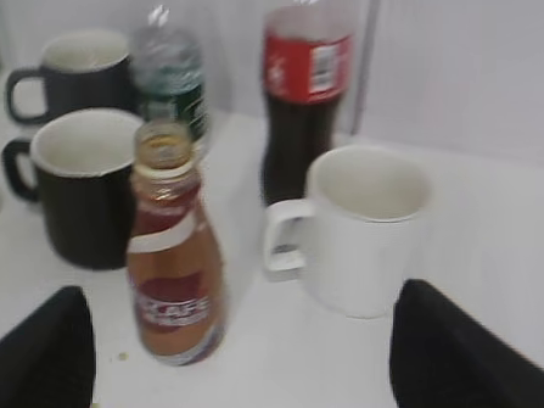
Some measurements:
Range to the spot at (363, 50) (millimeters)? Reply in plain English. The estimated depth of the spot at (363, 50) from the camera is 511 mm.
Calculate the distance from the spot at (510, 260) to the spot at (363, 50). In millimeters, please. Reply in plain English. Taking depth into account, the spot at (510, 260) and the spot at (363, 50) are 209 mm apart.
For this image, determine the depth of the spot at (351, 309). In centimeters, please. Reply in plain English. From the lens, the spot at (351, 309) is about 37.9 cm away.
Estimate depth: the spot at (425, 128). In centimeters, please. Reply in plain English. From the lens, the spot at (425, 128) is about 54.0 cm away.
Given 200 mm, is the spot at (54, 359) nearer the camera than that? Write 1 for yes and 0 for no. 1
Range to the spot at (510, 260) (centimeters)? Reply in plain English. From where the picture was taken, the spot at (510, 260) is about 42.6 cm away.
